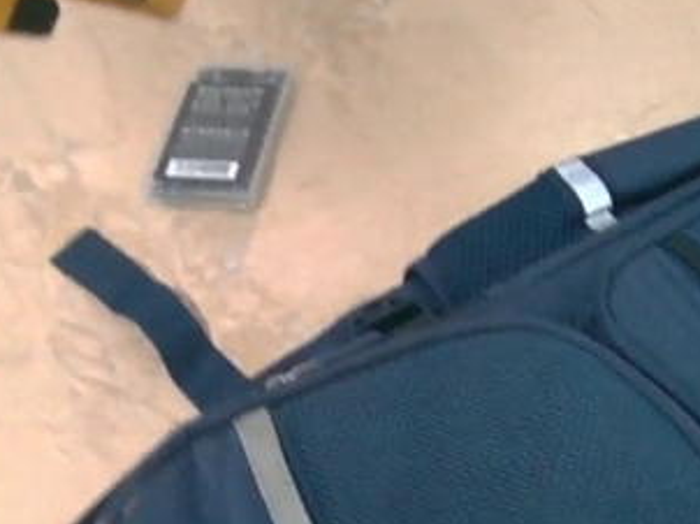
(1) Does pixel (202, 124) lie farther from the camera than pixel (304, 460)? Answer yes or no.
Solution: yes
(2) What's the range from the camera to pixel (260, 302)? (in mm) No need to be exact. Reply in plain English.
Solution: 392 mm.
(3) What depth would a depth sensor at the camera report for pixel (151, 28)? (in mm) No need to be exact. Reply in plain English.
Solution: Close to 516 mm.
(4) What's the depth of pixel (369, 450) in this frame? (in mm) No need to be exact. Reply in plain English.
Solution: 243 mm, roughly.
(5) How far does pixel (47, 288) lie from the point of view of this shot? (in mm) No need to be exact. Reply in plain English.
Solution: Its depth is about 411 mm.
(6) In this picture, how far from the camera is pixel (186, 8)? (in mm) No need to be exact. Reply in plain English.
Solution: About 523 mm.
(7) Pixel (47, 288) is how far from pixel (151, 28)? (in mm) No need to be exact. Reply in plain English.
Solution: The distance is about 178 mm.
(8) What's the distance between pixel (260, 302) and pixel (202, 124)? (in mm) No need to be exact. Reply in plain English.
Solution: Just about 108 mm.
